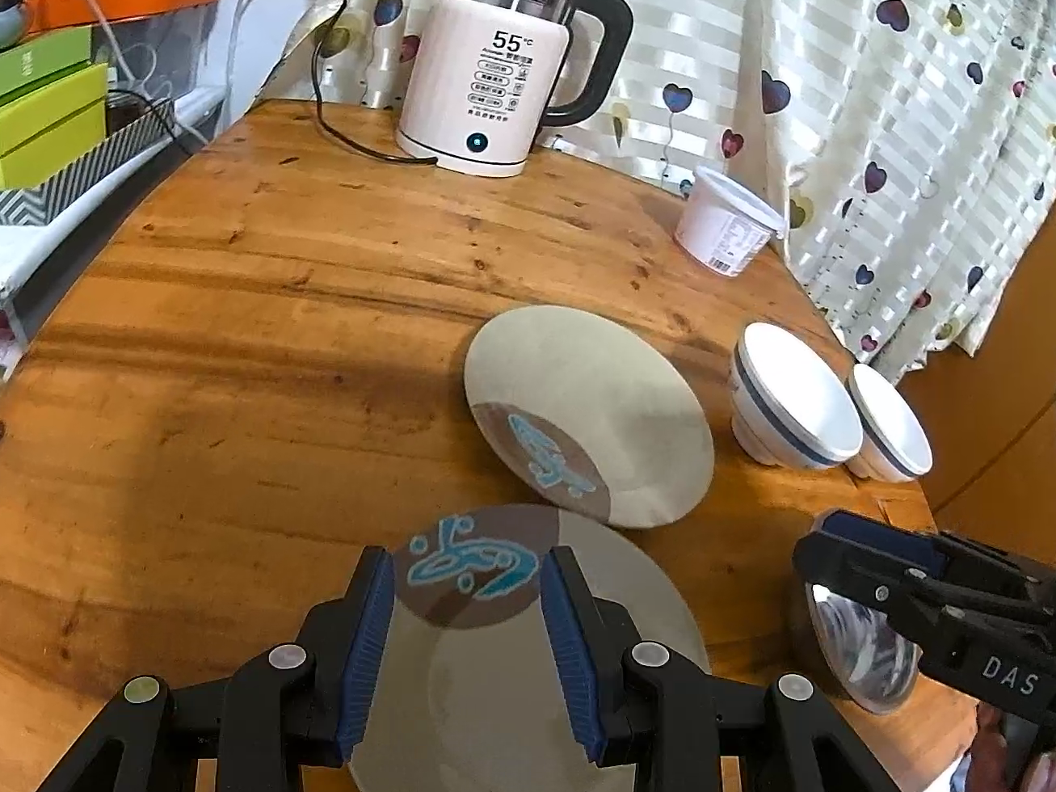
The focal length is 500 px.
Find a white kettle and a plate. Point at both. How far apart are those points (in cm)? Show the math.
White kettle: at (495, 40), depth ~ 33.9 cm
Plate: at (585, 412), depth ~ 26.6 cm
Difference in the image plane ~ 34.1 cm
Depth difference = 33.9 - 26.6 = 7.3 cm
Total distance = sqrt(difference in the image plane**2 + depth difference**2) = sqrt(34.1**2 + 7.3**2) = 34.9 cm
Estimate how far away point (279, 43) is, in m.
0.482
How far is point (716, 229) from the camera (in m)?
0.436
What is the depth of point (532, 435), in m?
0.241
